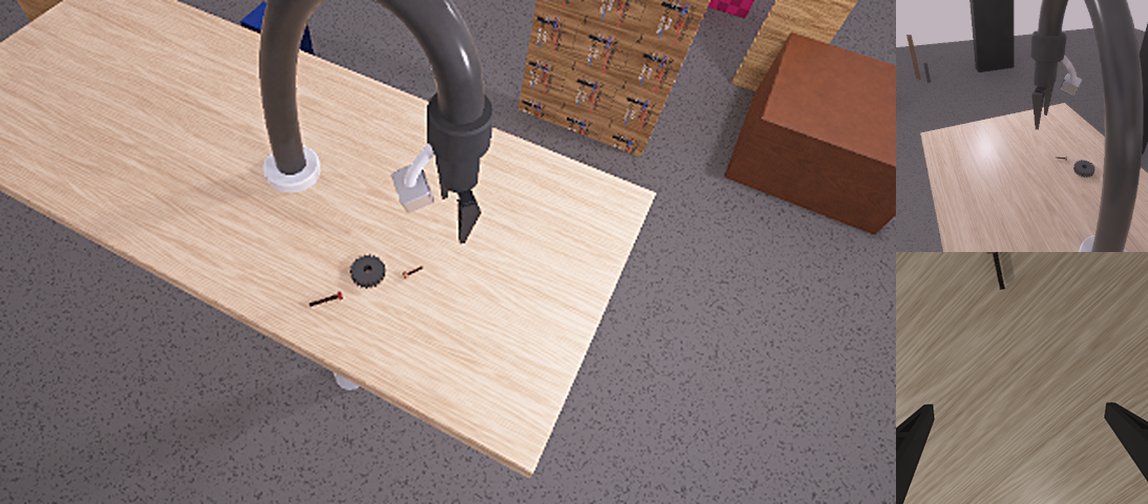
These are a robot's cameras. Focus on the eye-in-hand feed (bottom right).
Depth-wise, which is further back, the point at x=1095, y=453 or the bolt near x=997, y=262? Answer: point at x=1095, y=453
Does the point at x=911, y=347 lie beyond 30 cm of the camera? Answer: No.
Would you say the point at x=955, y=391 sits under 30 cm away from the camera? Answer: Yes.
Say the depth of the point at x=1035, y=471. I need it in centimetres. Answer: 26.4
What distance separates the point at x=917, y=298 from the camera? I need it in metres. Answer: 0.183
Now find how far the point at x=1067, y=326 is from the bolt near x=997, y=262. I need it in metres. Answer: 0.076
